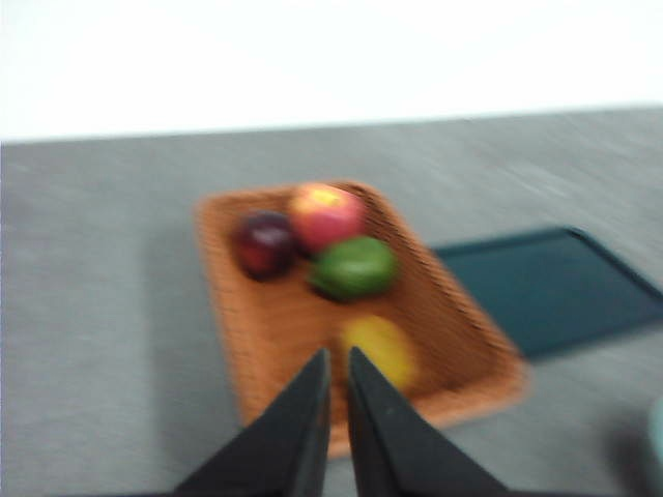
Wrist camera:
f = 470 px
- Can you measure the surface at (568,327) to the surface at (552,242)?
- ~15.0 centimeters
- Let me know the depth of the surface at (568,327).
- ~45.5 centimeters
- the depth at the surface at (552,242)?
- ~57.3 centimeters
- Is the surface at (403,285) more in the foreground than the surface at (83,439)?
- no
- How far is it from the surface at (403,285) over to the surface at (190,432)?
- ~21.8 centimeters
- What's the distance to the surface at (644,392) from the camera position?
- ~40.1 centimeters
- how far away is the surface at (442,125) from the camera in this shot
- ~85.3 centimeters
